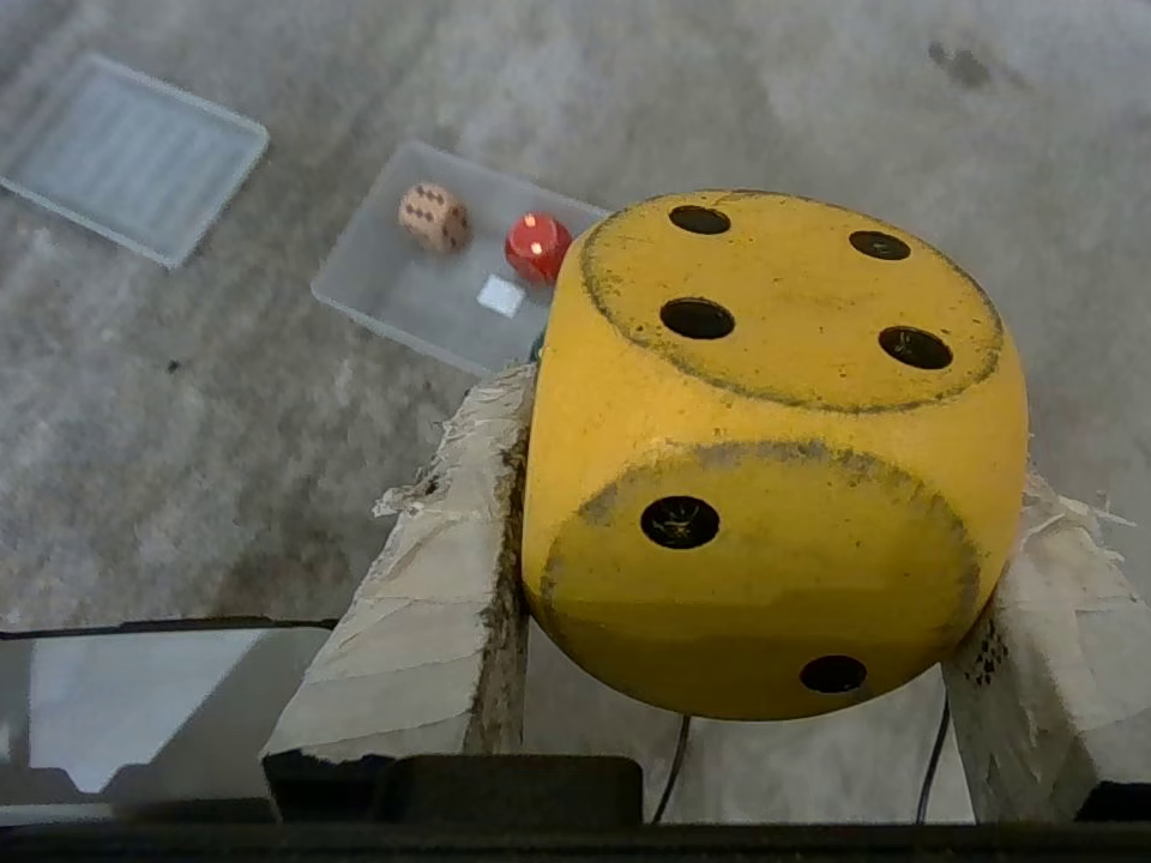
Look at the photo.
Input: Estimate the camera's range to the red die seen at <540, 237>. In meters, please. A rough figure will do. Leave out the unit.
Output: 0.72
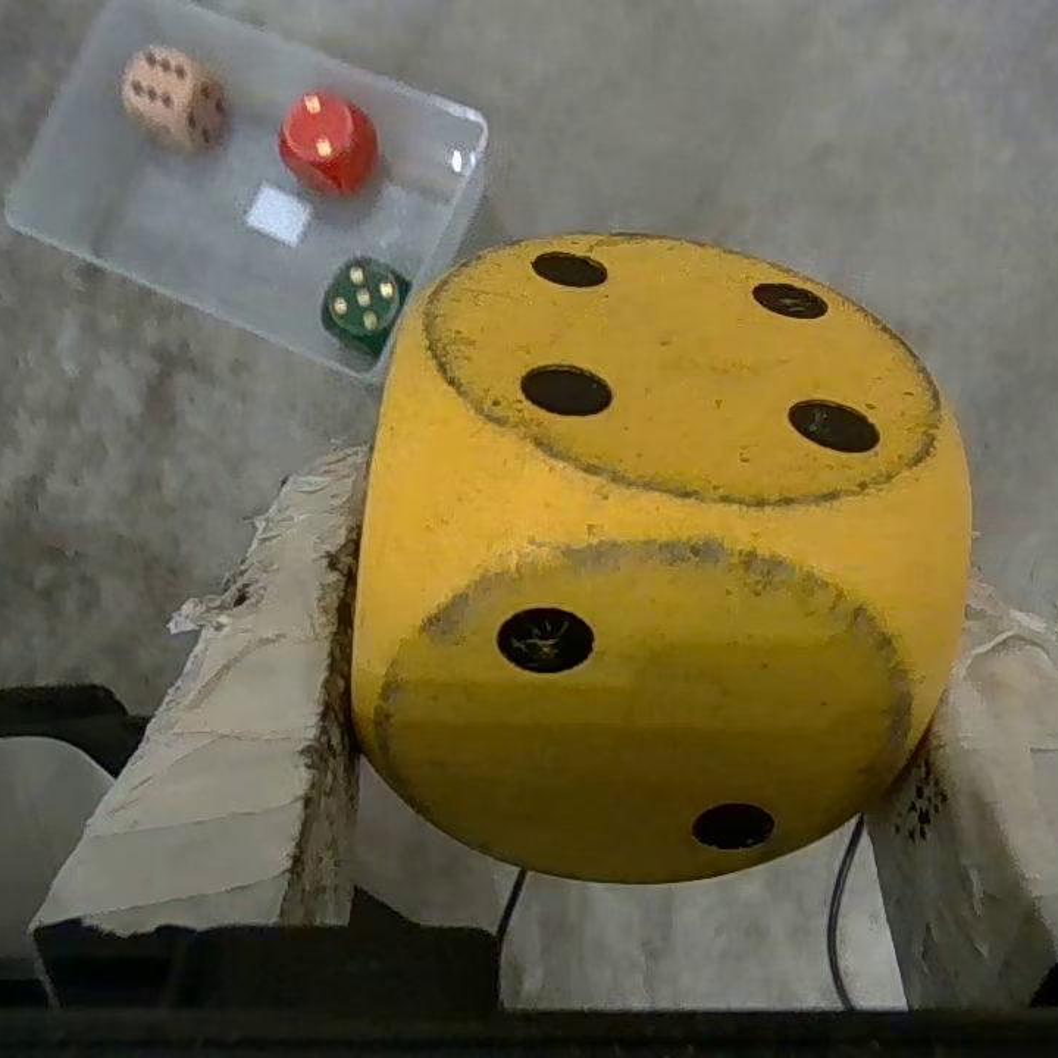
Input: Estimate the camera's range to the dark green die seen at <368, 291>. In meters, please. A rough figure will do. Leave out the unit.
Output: 0.60
